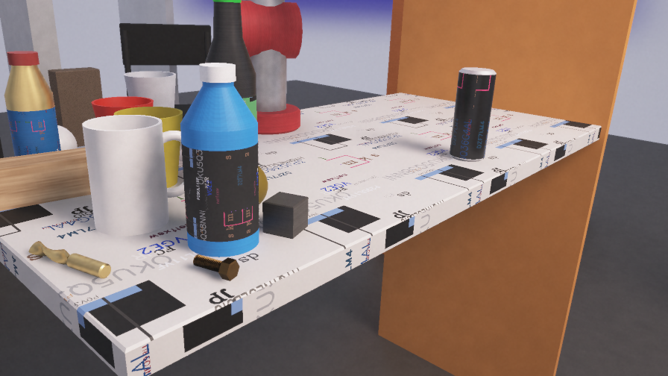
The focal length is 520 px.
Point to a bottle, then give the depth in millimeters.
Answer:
[30,107], 580 millimeters

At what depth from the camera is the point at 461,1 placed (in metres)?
1.209

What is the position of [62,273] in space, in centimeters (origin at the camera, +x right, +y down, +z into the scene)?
(-22.3, 7.0, 42.9)

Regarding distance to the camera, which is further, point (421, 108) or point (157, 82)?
point (421, 108)

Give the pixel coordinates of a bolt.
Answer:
(222, 268)

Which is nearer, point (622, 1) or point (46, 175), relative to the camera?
point (46, 175)

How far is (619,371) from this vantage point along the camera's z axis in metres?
1.514

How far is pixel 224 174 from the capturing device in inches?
17.35

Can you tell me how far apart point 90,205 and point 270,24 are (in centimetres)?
43.1

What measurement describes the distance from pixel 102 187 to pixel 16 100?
0.622ft

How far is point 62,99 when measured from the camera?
2536 millimetres

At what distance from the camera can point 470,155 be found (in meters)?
0.776

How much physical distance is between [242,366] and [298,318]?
0.927 feet

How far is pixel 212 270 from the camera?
0.434 meters

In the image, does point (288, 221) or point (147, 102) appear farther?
point (147, 102)

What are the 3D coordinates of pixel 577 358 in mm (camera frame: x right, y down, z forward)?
(731, 511, 1565)

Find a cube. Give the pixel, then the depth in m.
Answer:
(285, 215), 0.501 m

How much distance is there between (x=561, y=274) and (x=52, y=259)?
3.547ft

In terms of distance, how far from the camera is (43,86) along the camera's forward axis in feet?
1.937

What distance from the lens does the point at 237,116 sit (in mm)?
438

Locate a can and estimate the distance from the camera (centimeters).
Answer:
(472, 113), 75.6 centimeters
